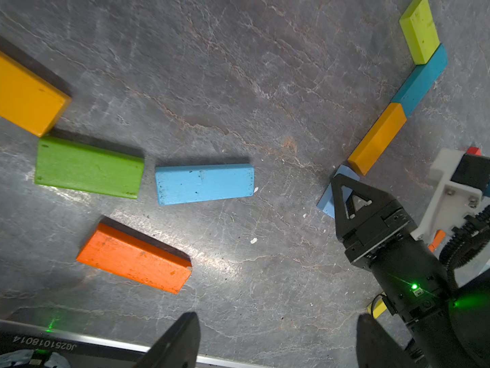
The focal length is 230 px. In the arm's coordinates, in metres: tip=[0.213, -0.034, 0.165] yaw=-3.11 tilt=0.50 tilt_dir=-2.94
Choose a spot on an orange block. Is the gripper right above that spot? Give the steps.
Orange block: pixel (113, 251)
Spot straight below the gripper: (202, 201)
Error right in the picture ≈ -0.076 m
Error up in the picture ≈ -0.028 m
Picture right, in the arm's axes = (cos(yaw), sin(yaw)) = (cos(-3.11), sin(-3.11)) = (-1.000, -0.032)
Picture up, in the arm's axes = (-sin(yaw), cos(yaw)) = (0.032, -1.000)
Move = error right * picture right + error up * picture up = -0.076 * (-1.000, -0.032) + (-0.028) * (0.032, -1.000) = (0.075, 0.030) m
Goal = tip + move = (0.213, -0.034) + (0.075, 0.030) = (0.288, -0.004) m
Length of the move = sqrt(0.075^2 + 0.030^2) = 0.081 m
Lined up (within 0.02 m)? 0.081 >= 0.02, so no
